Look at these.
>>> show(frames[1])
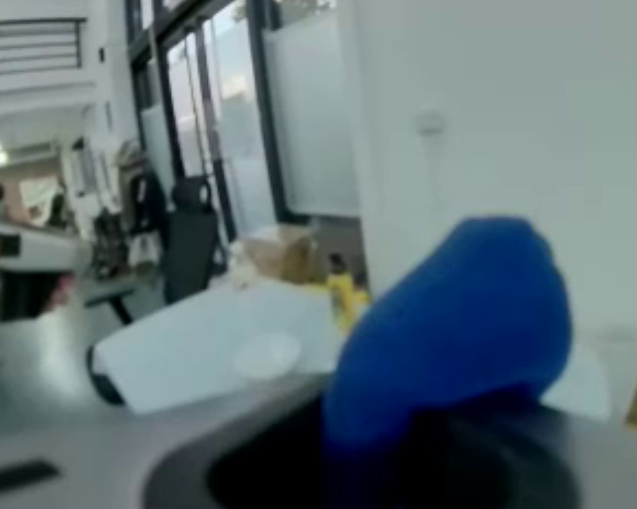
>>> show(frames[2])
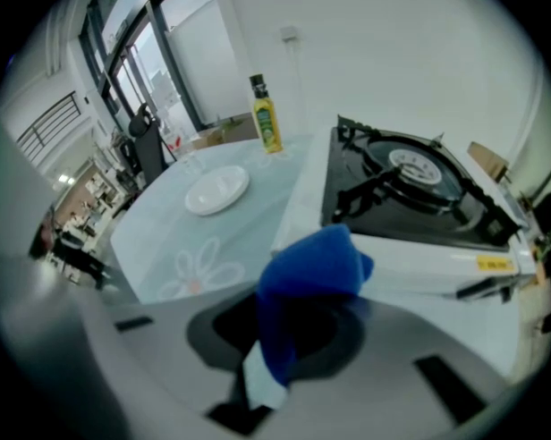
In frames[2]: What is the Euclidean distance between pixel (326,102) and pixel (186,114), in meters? Looks like 1.733 metres.
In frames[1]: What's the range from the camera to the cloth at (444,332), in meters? Approximately 0.068 metres.
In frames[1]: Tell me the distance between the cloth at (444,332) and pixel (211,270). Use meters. That's roughly 1.370 metres.
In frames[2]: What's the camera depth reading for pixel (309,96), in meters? Roughly 0.646 metres from the viewpoint.
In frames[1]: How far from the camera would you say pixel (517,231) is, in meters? 0.072 metres or so.
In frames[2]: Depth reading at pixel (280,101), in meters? Looks like 0.727 metres.
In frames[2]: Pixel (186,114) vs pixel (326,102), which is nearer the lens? Pixel (326,102) is nearer the lens.
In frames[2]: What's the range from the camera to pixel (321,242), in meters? 0.079 metres, roughly.
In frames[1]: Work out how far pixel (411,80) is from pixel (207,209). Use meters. About 0.994 metres, straight-line.
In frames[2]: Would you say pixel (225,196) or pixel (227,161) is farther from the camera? Pixel (227,161) is further.
